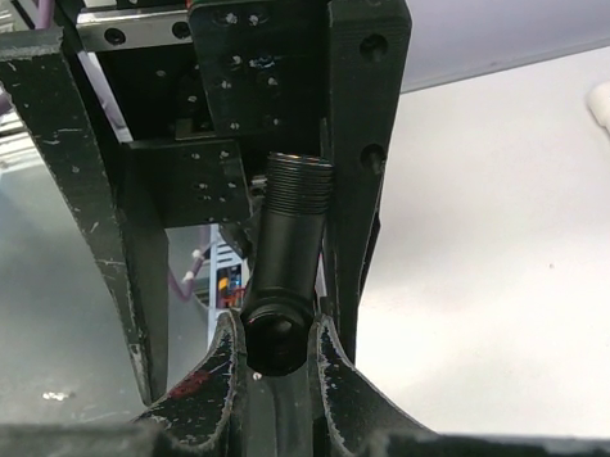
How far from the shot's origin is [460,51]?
2.381 feet

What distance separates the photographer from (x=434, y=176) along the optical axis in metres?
0.589

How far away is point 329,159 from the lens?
0.508 ft

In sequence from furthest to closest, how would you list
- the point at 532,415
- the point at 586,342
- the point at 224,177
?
the point at 586,342
the point at 532,415
the point at 224,177

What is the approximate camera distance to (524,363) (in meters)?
0.442

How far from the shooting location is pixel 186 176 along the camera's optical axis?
18.7 cm

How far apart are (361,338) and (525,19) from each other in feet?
1.650

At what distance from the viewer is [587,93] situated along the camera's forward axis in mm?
613

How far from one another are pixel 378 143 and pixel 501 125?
52.0cm

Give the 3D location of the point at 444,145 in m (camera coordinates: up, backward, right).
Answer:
(0.099, -0.614, 0.168)

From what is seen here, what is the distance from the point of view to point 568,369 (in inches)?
16.98

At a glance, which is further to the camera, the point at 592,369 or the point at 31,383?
the point at 31,383

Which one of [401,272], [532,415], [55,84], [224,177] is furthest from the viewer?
[401,272]

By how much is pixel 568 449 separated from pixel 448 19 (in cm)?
73.7

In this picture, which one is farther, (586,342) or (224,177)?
(586,342)

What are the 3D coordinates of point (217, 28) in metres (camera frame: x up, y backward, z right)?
(0.055, -0.141, -0.024)

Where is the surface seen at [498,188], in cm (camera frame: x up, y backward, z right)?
(4.4, -56.0, 21.4)

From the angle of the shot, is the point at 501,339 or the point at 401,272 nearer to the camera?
the point at 501,339

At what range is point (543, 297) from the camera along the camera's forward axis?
0.475 metres

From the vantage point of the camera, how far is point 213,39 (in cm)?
14.4

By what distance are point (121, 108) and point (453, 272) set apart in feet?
1.335

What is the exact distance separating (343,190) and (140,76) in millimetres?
77

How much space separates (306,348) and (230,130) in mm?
87
